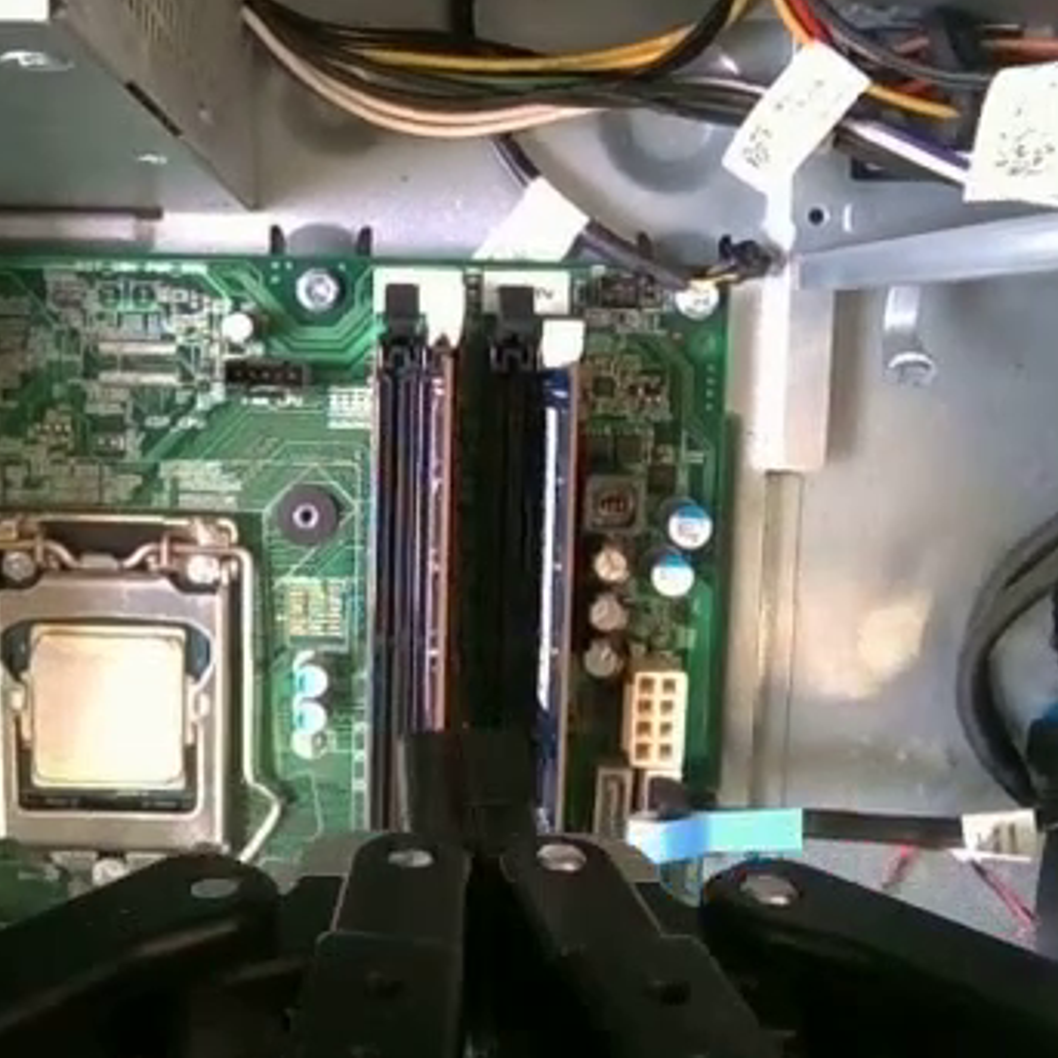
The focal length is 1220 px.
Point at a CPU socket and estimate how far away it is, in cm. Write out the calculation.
Location: (121, 609)
Edges: (110, 849), (118, 516)
Span in the image = sqrt((118 - 110)^2 + (849 - 516)^2) = 333 px
Actual span ≈ 6.6 cm
Depth = focal length * actual span / span in the image = 1220 * 6.6 / 333 = 24.2 cm
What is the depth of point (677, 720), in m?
0.230
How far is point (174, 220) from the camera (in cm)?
23.8
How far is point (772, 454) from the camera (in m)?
0.241
